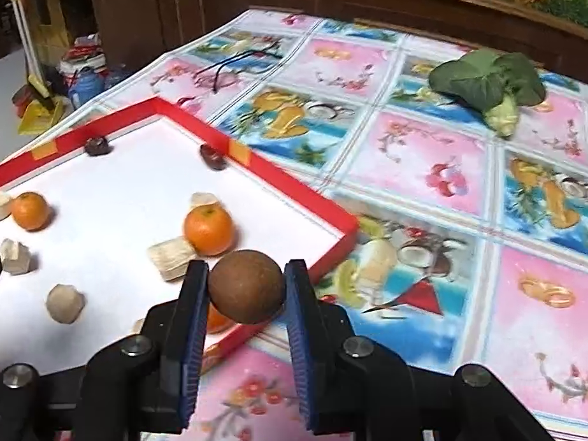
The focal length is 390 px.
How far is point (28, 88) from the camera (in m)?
2.05
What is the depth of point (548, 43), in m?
0.87
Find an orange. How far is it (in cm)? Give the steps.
Pixel: (210, 230)
Opposite edges: (188, 241), (230, 218)
Size in the image = √((230 - 188)² + (241 - 218)²) = 48 px
Real size ≈ 3.1 cm
Depth = focal length · real size / size in the image = 390 · 3.1 / 48 = 25.2 cm
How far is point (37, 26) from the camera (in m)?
1.99
